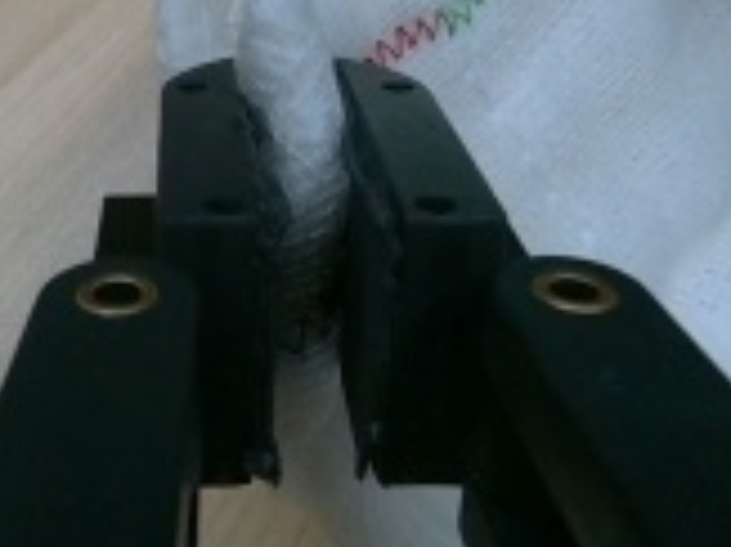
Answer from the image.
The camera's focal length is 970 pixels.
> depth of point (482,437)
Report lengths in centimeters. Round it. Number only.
8
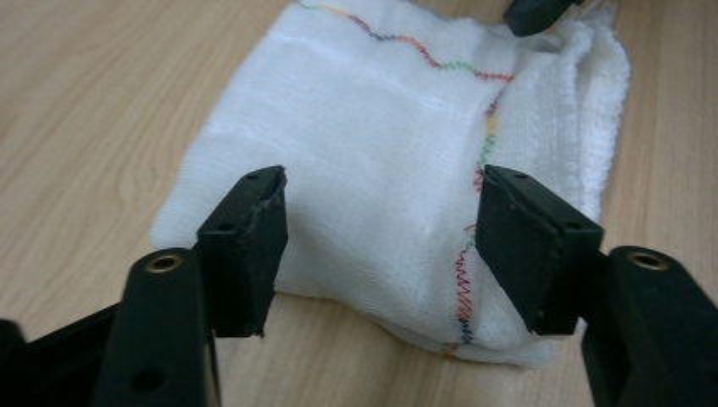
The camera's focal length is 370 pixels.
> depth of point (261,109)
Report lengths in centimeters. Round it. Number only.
13
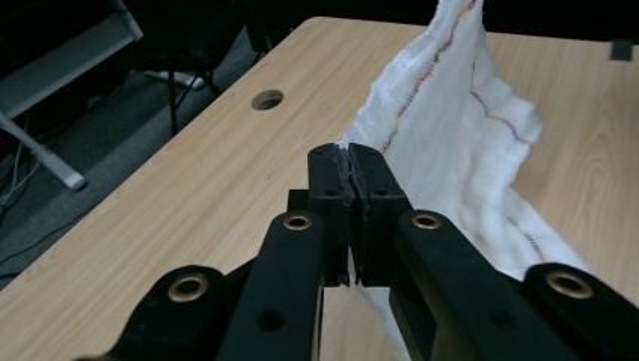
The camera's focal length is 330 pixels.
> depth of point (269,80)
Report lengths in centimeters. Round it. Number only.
52
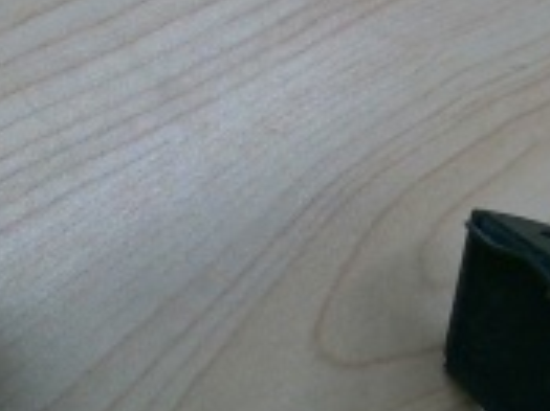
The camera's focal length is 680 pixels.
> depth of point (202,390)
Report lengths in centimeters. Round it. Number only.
10
